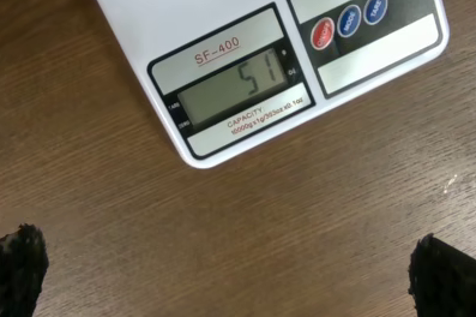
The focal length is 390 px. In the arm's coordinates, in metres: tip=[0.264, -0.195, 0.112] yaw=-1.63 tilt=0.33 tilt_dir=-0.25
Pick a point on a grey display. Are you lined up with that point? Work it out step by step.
Grey display: pixel (249, 79)
Going straight down, the gripper lands at: (220, 157)
Offset right in the picture ≈ 0.015 m
Offset up in the picture ≈ 0.040 m
Picture right, in the arm's axes = (cos(yaw), sin(yaw)) = (cos(-1.63), sin(-1.63)) = (-0.059, -0.998)
Picture up, in the arm's axes = (-sin(yaw), cos(yaw)) = (0.998, -0.059)
Move = offset right × picture right + offset up × picture up = 0.015 × (-0.059, -0.998) + 0.040 × (0.998, -0.059) = (0.039, -0.017) m
New position = tip + move = (0.264, -0.195) + (0.039, -0.017) = (0.303, -0.212) m
Length of the move = √(0.039² + (-0.017)²) = 0.043 m
Lined up (within 0.02 m)? 0.043 ≥ 0.02, so no
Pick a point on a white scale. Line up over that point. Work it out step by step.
White scale: pixel (273, 6)
Going straight down, the gripper lands at: (220, 157)
Offset right in the picture ≈ 0.025 m
Offset up in the picture ≈ 0.075 m
Picture right, in the arm's axes = (cos(yaw), sin(yaw)) = (cos(-1.63), sin(-1.63)) = (-0.059, -0.998)
Picture up, in the arm's axes = (-sin(yaw), cos(yaw)) = (0.998, -0.059)
Move = offset right × picture right + offset up × picture up = 0.025 × (-0.059, -0.998) + 0.075 × (0.998, -0.059) = (0.073, -0.029) m
New position = tip + move = (0.264, -0.195) + (0.073, -0.029) = (0.337, -0.224) m
Length of the move = √(0.073² + (-0.029)²) = 0.079 m
Lined up already (within 0.02 m)? 0.079 ≥ 0.02, so no
